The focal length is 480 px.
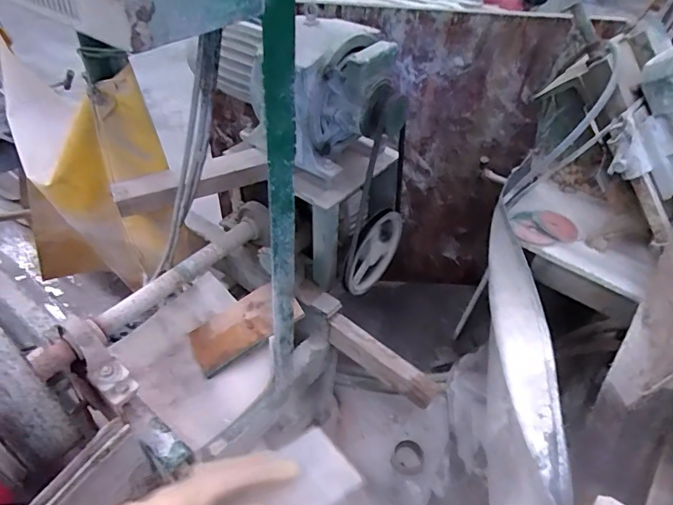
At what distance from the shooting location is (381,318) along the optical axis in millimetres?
1731

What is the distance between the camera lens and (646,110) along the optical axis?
770 millimetres

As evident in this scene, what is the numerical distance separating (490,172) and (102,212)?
2.916 feet

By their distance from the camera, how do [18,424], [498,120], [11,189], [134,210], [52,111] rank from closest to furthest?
[18,424]
[134,210]
[52,111]
[498,120]
[11,189]

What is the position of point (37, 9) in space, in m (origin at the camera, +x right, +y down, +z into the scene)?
(-0.288, -0.234, 0.456)

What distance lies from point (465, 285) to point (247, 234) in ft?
3.132

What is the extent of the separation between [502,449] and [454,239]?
0.824 m

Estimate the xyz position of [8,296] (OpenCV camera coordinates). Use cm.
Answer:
(-71.0, 9.6, 101.0)

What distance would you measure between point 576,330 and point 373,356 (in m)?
0.779

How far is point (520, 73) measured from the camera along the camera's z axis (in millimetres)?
1158

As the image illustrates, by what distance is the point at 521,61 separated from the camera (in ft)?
3.742

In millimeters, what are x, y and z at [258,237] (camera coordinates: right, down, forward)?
(-165, -32, 1005)

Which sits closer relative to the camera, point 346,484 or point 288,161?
point 346,484

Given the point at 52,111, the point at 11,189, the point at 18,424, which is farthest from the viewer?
the point at 11,189

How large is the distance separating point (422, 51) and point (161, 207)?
67.9 centimetres

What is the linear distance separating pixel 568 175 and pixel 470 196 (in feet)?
1.375

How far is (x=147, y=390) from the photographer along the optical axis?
37.98 inches

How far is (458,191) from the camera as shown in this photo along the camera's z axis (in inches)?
57.09

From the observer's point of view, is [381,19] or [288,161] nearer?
[288,161]

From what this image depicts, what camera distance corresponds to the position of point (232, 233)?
1.001 m

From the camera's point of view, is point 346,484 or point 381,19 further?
point 381,19

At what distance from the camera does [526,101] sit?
1211mm

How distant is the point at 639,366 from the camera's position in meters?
0.786
